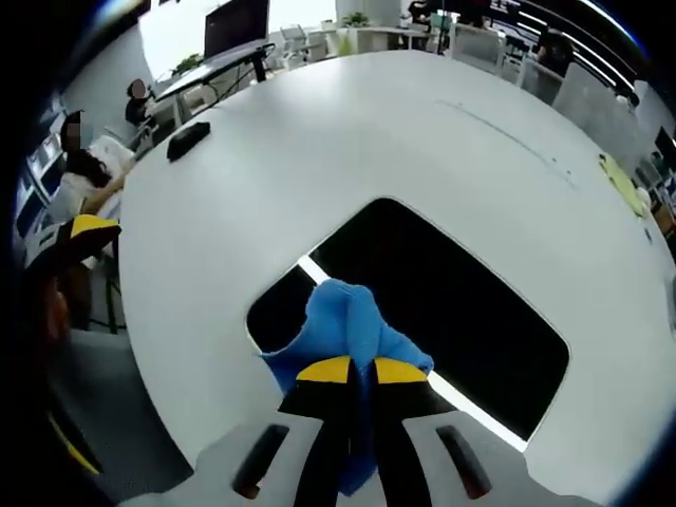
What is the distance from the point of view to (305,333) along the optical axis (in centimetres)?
11.9

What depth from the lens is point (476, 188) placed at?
198 mm

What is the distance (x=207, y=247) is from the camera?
181 millimetres

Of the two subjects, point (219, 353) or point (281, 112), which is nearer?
point (219, 353)

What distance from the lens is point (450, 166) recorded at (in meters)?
0.214

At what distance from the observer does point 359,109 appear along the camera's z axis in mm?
285

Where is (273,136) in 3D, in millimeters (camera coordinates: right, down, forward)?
(-109, -167, 261)

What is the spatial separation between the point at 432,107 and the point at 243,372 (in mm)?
425

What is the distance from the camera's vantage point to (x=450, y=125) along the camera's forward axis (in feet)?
0.855

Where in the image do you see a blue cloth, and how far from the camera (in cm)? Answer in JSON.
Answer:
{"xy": [342, 327], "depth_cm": 11.8}

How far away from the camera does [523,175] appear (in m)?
0.211

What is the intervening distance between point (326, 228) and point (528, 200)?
228 mm

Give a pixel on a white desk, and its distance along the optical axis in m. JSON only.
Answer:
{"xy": [317, 137], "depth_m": 0.249}

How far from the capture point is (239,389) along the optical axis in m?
0.124

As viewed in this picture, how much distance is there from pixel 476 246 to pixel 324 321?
0.447ft

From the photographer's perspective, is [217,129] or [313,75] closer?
[217,129]

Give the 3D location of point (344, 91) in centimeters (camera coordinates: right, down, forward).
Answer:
(-1.3, -31.0, 33.0)

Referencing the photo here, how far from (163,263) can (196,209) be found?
0.073m

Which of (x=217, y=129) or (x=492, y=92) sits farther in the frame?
(x=492, y=92)

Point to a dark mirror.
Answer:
(445, 305)
